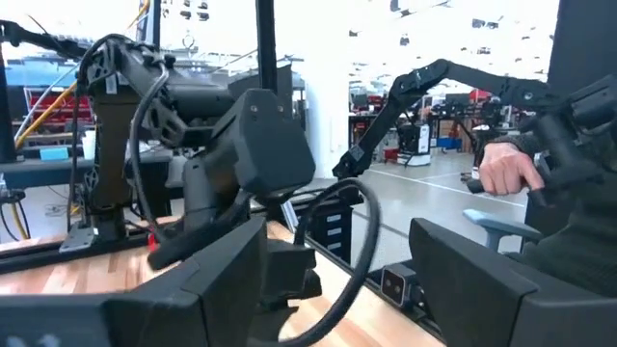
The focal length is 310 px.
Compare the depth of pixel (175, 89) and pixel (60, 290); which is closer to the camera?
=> pixel (175, 89)
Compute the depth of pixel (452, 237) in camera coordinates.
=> ~0.086 m
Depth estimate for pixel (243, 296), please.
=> ~0.080 m
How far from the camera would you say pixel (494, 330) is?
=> ~0.064 m
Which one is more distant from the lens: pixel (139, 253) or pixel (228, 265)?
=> pixel (139, 253)
